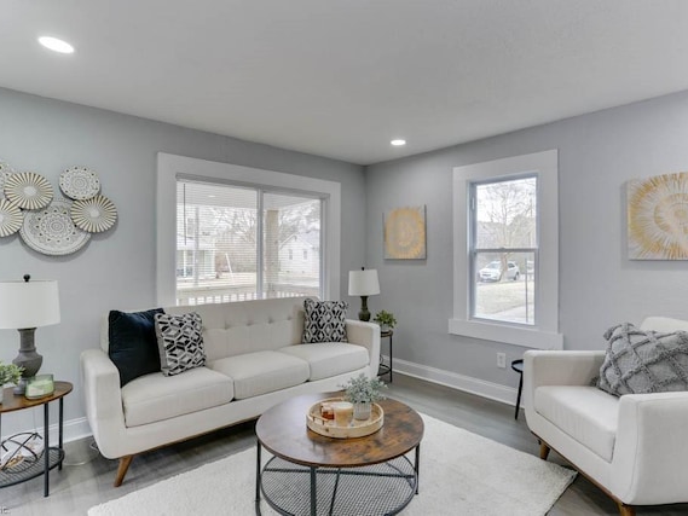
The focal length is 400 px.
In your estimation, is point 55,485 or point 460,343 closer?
point 55,485

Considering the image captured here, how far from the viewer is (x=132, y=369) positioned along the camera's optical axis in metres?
2.64

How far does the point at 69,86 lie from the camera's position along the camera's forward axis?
2.64 metres

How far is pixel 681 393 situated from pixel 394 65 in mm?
2221

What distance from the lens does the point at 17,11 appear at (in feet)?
6.02

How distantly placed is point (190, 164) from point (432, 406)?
2.98m

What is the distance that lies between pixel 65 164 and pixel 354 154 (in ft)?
8.69

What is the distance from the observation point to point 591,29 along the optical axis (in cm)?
194

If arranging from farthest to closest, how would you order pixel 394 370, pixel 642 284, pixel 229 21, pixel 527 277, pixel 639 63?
1. pixel 394 370
2. pixel 527 277
3. pixel 642 284
4. pixel 639 63
5. pixel 229 21

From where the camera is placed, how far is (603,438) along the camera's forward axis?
193 cm

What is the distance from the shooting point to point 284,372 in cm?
305

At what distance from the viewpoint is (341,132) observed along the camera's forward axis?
362 centimetres

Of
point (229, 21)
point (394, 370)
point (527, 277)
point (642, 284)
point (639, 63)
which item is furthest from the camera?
point (394, 370)

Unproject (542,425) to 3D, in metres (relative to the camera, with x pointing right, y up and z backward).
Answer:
(1.24, -1.05, -2.46)

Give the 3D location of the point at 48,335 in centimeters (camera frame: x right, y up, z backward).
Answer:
(-206, -54, -282)

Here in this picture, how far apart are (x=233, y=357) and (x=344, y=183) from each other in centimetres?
243

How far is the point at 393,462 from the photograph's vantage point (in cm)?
249

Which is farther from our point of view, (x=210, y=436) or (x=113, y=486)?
(x=210, y=436)

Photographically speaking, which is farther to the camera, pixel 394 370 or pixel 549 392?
pixel 394 370

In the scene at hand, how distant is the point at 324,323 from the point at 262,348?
24.1 inches

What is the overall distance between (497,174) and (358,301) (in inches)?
85.1

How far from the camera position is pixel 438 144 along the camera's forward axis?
3.99 m

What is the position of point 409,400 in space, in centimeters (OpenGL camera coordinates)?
(60, -130, -362)
